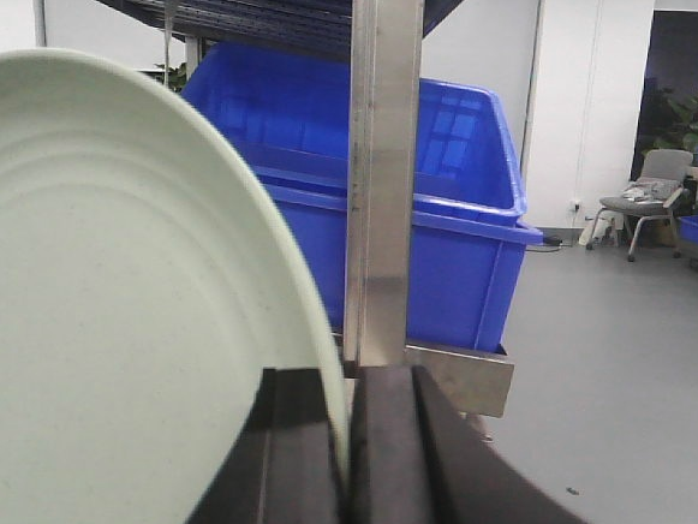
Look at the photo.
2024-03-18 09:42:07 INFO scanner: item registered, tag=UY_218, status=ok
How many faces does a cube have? Six faces
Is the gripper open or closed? It looks closed.
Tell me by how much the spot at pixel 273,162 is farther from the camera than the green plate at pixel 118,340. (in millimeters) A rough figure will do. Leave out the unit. 789
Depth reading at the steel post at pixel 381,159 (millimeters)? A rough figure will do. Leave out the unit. 590
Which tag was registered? UY_218
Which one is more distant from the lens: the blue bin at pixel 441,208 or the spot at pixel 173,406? blue bin at pixel 441,208
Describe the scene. A large, pale, smooth round-edged object fills the left side, close to the camera, with dark gripper fingers at the bottom. Behind it, stacked blue plastic bins sit on a metal rack with an upright post. A grey floor, white walls and a chair are visible in the background on the right.
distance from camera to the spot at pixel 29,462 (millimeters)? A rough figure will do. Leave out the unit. 162
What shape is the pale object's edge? Its edge is a smooth, rounded curve.
